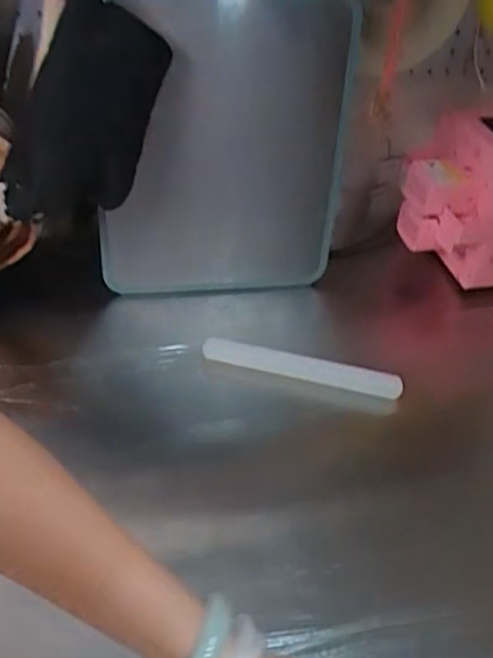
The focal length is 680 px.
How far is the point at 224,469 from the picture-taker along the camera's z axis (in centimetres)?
110.8

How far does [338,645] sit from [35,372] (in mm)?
426

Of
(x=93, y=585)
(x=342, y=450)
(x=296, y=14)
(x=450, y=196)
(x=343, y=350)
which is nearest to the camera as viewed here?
(x=93, y=585)

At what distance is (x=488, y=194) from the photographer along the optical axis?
821 mm

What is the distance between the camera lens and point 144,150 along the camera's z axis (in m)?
0.739

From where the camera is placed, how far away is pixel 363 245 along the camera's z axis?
37.91 inches

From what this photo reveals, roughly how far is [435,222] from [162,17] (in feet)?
1.365

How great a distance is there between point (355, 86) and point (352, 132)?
0.161 ft

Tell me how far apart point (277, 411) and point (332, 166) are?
0.304 meters

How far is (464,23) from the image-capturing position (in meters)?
0.855

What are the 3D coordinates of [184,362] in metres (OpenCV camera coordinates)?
(-0.071, 0.038, 0.762)

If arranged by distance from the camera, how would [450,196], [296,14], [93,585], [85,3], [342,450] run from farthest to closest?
[342,450] > [450,196] > [296,14] > [85,3] > [93,585]

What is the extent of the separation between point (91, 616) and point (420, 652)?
0.306 metres

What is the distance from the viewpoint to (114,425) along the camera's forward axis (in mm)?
817

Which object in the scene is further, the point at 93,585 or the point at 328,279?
the point at 328,279

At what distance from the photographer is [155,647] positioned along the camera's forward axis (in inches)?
13.74

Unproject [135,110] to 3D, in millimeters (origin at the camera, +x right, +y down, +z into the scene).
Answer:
(-109, -215, 666)

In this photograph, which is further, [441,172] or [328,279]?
[328,279]

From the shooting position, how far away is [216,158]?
791 mm

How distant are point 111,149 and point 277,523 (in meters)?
0.751

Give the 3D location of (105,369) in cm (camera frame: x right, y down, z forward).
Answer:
(-16.2, 4.7, 76.7)

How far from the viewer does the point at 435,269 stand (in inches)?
36.76
